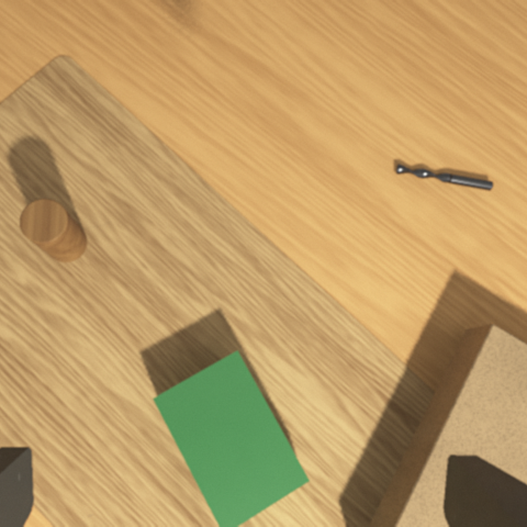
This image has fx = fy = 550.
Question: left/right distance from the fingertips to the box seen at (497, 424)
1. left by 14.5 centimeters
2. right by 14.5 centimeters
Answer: 2.

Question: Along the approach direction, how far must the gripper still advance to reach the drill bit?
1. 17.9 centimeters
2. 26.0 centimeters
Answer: 2.

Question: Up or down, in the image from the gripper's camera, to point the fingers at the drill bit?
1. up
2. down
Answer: 1.

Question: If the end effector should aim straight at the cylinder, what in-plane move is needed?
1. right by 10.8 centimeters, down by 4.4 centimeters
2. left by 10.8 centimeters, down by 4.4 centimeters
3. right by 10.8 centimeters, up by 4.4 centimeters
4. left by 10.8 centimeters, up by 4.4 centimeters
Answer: 4.

